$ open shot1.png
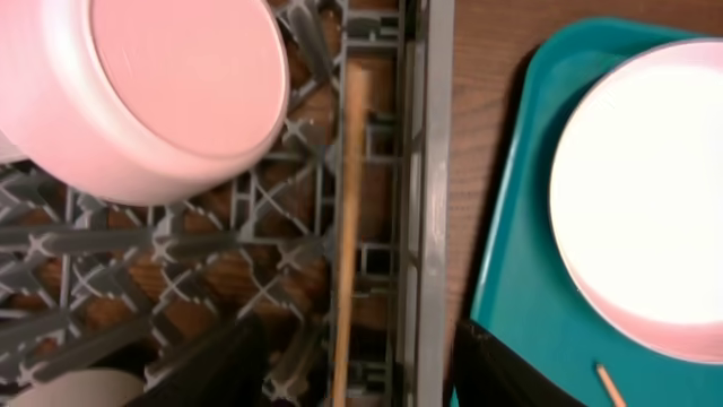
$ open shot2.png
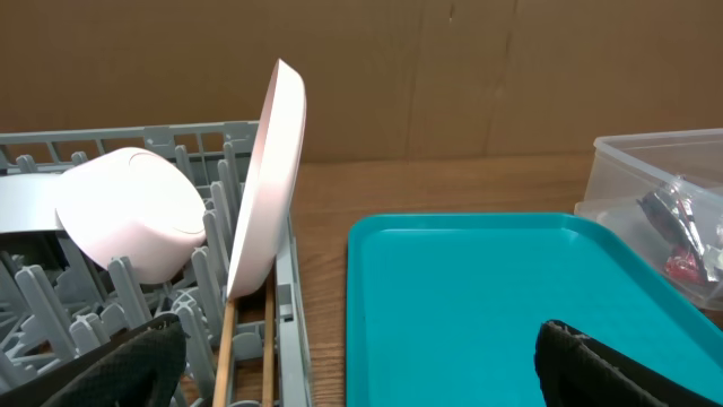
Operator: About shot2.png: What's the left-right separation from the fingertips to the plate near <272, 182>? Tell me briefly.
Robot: I'd say 5.0 cm to the left.
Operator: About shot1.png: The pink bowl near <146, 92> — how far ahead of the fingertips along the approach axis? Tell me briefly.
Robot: Something like 6.1 cm.
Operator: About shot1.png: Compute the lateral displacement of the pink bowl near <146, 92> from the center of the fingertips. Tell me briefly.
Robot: That's 7.5 cm to the left.
